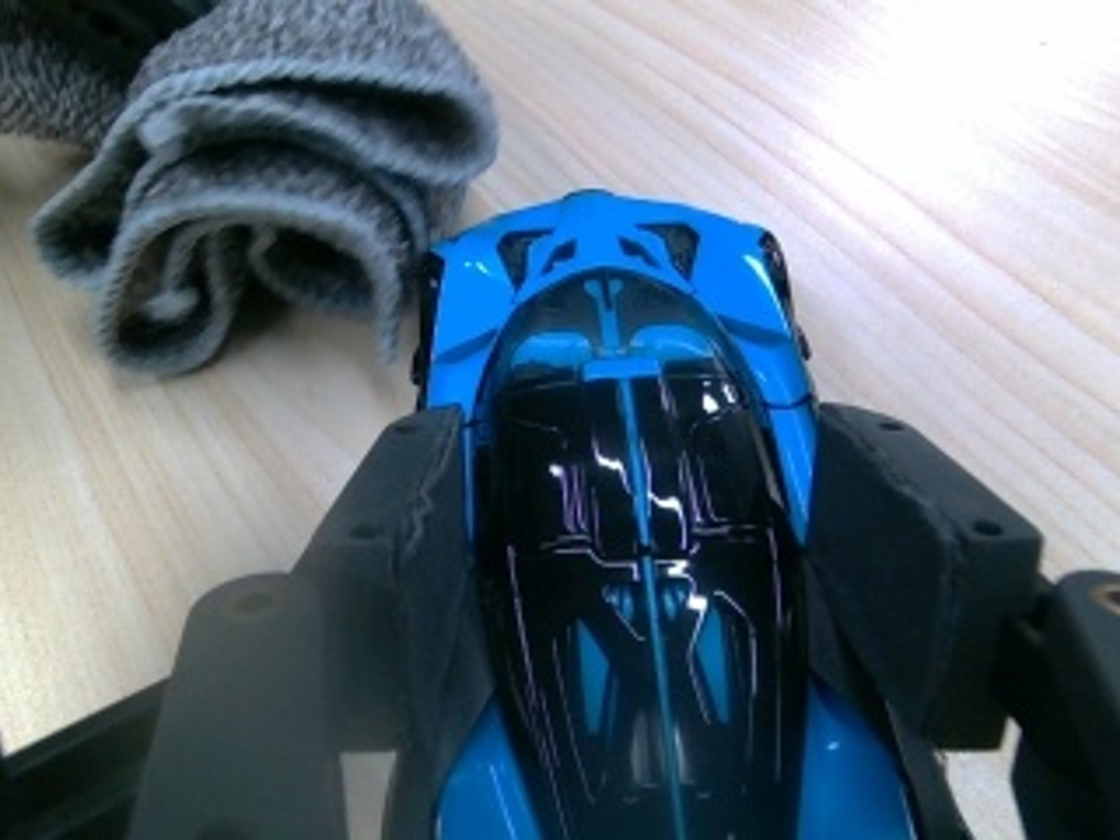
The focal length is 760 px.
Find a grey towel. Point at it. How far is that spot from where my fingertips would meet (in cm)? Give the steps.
Where the fingertips would meet: pixel (633, 463), depth ≈ 11.2 cm
Grey towel: pixel (292, 152), depth ≈ 13.0 cm
Ahead = object depth - fingertip depth = 13.0 - 11.2 = 1.8 cm
Right of the fingertips ≈ -5.7 cm
Down from the fingertips ≈ -5.2 cm
Straight-line distance = √(ahead² + right² + down²) = √(1.8² + (-5.7)² + (-5.2)²) = 7.9 cm
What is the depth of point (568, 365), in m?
0.100
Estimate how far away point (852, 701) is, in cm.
7.9
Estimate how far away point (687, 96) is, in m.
0.205
